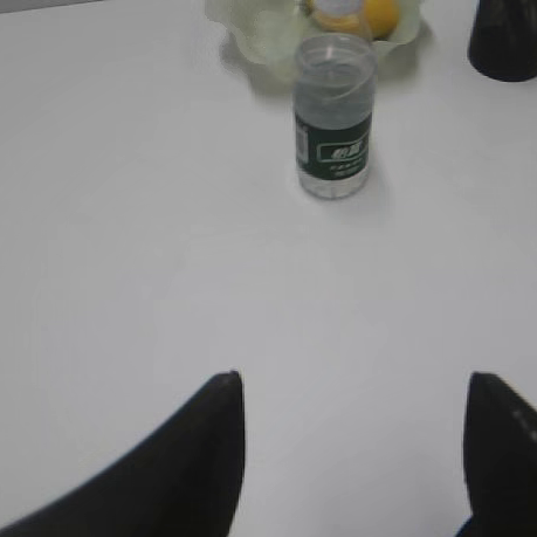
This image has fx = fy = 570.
How broad is the bottle near (336, 82)?

roughly 5.4 cm

